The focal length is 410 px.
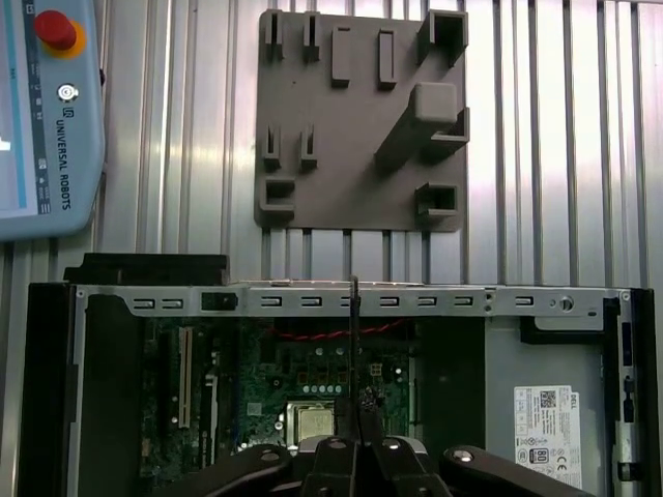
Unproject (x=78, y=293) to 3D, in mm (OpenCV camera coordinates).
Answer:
(-139, 22, 222)

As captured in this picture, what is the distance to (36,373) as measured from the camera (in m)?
0.213

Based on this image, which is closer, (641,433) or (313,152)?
(641,433)

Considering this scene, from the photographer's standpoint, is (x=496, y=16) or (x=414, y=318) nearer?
(x=414, y=318)

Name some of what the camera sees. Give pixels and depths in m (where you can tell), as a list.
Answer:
- control pendant [41, 115]: 0.353 m
- ram [354, 331]

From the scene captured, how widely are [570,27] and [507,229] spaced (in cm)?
23.6

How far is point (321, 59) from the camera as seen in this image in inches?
15.90

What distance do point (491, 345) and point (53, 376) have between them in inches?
9.77

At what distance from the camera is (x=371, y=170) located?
0.404 meters

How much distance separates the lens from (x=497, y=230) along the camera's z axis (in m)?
0.416

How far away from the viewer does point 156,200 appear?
38.8 centimetres

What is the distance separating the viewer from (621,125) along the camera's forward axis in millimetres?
435

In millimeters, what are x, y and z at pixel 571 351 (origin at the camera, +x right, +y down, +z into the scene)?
(151, 62, 255)

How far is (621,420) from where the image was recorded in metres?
0.244

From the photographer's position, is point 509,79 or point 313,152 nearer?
point 313,152

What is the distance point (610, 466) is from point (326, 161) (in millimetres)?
321

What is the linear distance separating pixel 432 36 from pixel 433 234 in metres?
0.185

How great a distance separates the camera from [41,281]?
37.1 cm
